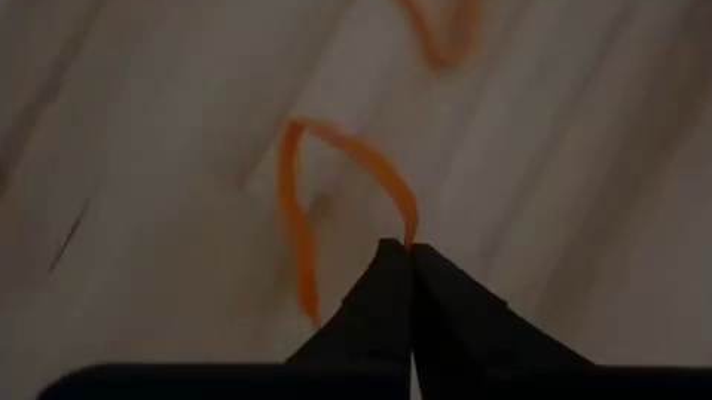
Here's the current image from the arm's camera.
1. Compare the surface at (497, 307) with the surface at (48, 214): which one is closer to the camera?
The surface at (497, 307)
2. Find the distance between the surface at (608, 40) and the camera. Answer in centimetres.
Approximately 18.1 cm
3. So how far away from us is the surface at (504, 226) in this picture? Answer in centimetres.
Approximately 17.7 cm
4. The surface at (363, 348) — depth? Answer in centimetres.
Approximately 6.2 cm
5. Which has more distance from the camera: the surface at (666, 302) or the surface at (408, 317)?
The surface at (666, 302)
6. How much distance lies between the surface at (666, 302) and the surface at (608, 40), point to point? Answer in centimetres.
Approximately 10.7 cm
